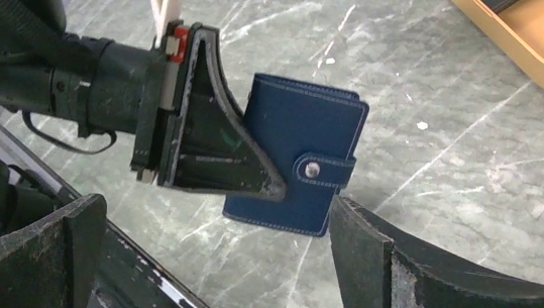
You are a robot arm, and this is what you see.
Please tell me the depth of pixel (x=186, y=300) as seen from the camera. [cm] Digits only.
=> 40.2
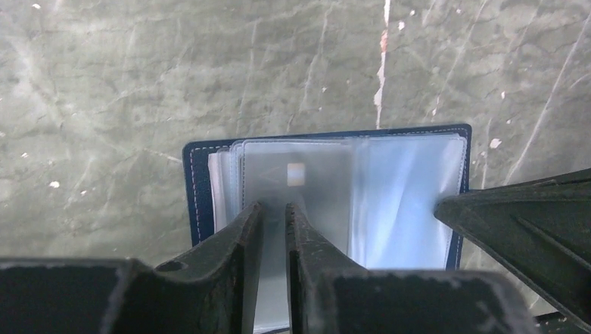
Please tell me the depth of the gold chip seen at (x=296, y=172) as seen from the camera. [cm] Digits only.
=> 16.4
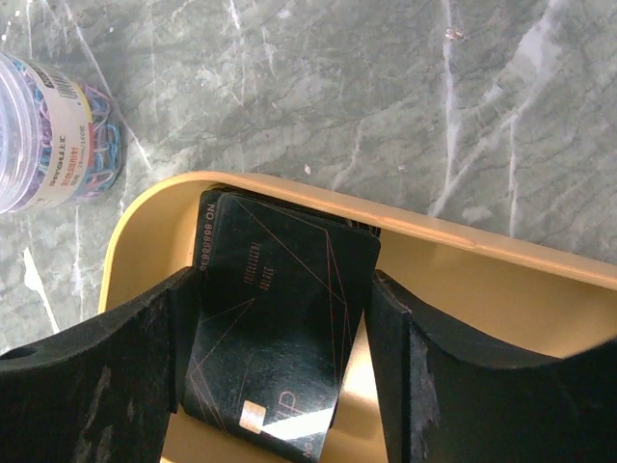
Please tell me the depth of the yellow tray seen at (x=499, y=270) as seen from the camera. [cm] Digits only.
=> 14.3
